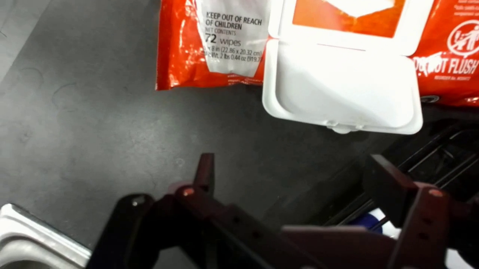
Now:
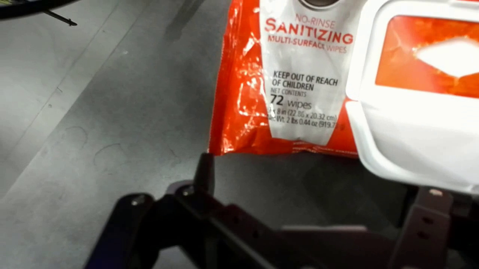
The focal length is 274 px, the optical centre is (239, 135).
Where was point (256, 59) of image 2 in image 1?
[191, 1]
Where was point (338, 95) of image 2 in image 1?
[263, 33]
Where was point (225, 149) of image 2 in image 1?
[171, 84]
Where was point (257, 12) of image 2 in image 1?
out of view
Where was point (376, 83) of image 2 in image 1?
[293, 22]
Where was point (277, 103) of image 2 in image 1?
[211, 41]
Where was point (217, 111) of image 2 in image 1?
[162, 50]
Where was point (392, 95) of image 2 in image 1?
[305, 33]
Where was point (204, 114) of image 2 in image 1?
[153, 54]
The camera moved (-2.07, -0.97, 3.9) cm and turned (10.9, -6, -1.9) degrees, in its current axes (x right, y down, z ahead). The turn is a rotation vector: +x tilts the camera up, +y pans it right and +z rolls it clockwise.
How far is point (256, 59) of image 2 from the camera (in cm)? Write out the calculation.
Match in image 1: (191, 1)
Lens distortion: small
Corrected for the turn = (191, 1) rotated by (-10.9, 6, 1.9) degrees = (226, 61)
Shift in x = 226 − 256 = -30 px
Pixels from centre = 226 − 239 = -13 px
Depth = (focal length × move right − pixels from centre × move ahead) ÷ shift = (274 × (-2.07) − (-13) × 3.9) ÷ (-30) = (-567.18 − (-50.7)) ÷ (-30) = -516.48 ÷ (-30) = 17.2 cm
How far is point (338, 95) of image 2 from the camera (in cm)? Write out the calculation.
Match in image 1: (263, 33)
Lens distortion: small
Corrected for the turn = (263, 33) rotated by (-10.9, 6, 1.9) degrees = (293, 89)
Shift in x = 293 − 338 = -45 px
Pixels from centre = 293 − 239 = 54 px
Depth = (focal length × move right − pixels from centre × move ahead) ÷ shift = (274 × (-2.07) − 54 × 3.9) ÷ (-45) = (-567.18 − 210.6) ÷ (-45) = -777.78 ÷ (-45) = 17.3 cm
